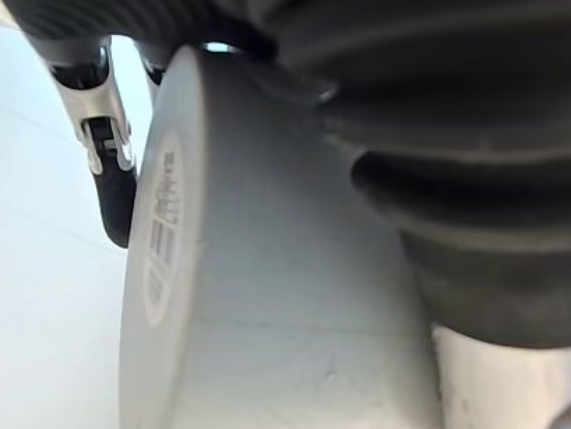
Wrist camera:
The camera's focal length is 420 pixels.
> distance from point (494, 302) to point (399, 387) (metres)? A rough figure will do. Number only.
0.03
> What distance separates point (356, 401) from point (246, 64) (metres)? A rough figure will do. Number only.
0.07
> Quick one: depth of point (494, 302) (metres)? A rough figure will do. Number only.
0.07
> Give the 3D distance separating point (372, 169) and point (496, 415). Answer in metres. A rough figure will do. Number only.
0.05
